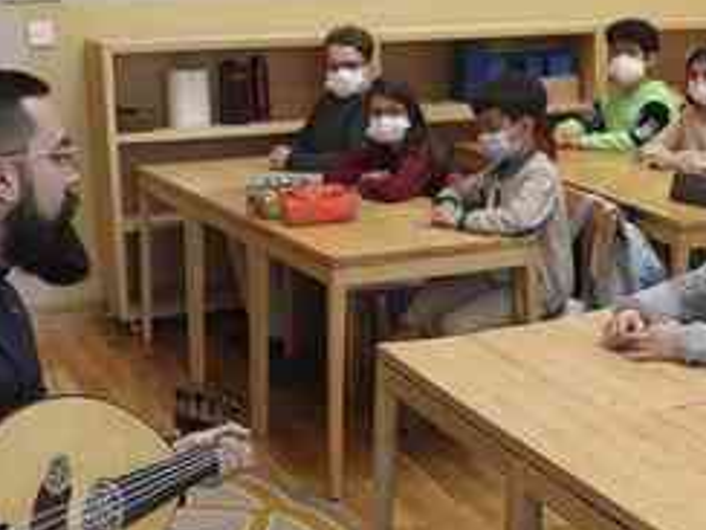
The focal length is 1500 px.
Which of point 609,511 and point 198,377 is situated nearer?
point 609,511

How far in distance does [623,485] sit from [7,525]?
0.87 meters

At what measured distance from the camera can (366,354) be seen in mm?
5232

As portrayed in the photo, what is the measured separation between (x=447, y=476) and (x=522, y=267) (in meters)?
0.62

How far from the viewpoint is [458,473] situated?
4.21 m

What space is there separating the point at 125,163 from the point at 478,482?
2.36m

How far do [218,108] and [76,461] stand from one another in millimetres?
3994

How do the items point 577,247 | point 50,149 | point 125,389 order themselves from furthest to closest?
point 125,389 → point 577,247 → point 50,149

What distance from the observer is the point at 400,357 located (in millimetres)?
2915

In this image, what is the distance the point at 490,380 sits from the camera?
2734 millimetres

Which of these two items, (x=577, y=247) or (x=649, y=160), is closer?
(x=577, y=247)

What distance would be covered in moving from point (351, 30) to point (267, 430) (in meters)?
1.60

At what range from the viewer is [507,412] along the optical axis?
8.37 feet

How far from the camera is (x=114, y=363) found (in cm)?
548

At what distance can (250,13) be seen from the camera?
6.02m

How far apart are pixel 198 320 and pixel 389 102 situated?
0.98 metres

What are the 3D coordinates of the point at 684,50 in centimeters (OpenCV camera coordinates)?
(152, -99, 687)

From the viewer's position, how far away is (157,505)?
225 cm

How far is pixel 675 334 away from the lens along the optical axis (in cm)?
279

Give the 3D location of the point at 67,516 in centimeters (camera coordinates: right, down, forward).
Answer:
(-38, 34, 206)

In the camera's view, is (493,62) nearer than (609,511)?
No

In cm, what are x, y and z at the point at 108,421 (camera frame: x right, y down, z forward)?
(-34, 22, 216)

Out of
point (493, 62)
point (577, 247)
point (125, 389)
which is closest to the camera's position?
point (577, 247)
